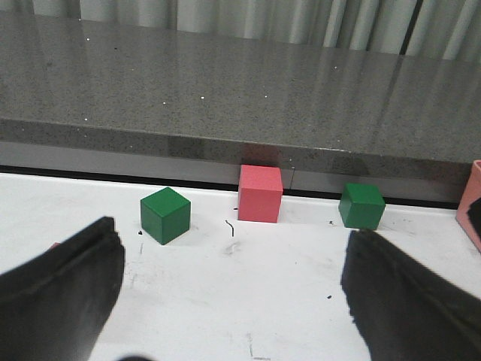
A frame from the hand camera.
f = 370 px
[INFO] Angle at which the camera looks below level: 35°
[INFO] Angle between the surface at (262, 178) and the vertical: 90°
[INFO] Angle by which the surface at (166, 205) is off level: 1°
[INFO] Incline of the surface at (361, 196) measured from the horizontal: 2°
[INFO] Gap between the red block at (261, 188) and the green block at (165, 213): 0.069 meters
